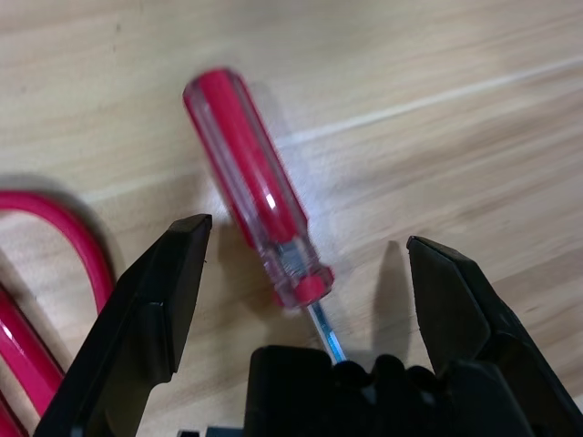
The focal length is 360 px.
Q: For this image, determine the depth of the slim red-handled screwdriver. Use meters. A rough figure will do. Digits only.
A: 0.11
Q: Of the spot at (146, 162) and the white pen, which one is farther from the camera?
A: Not in the image.
